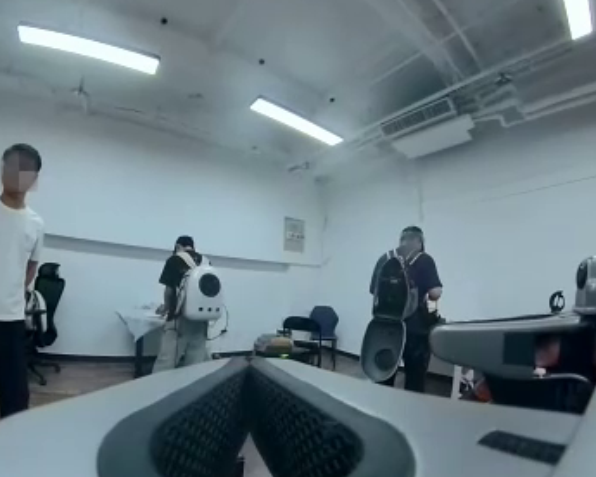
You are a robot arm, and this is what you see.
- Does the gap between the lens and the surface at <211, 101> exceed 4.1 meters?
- no
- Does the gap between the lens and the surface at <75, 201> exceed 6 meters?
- no
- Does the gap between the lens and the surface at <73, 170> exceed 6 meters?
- no
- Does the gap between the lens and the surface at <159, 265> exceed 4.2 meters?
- no
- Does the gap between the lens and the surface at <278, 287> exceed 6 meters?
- no
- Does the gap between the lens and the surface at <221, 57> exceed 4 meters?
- no
